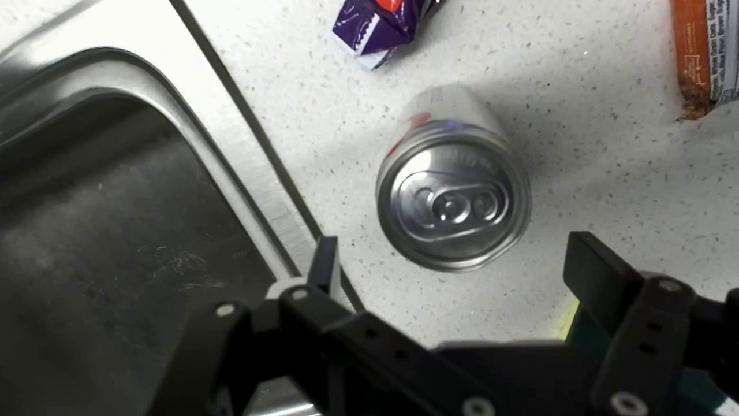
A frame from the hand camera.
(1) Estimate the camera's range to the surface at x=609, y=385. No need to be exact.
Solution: 3 inches
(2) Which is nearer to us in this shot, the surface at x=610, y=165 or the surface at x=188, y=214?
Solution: the surface at x=610, y=165
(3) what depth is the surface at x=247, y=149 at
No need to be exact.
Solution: 10 inches
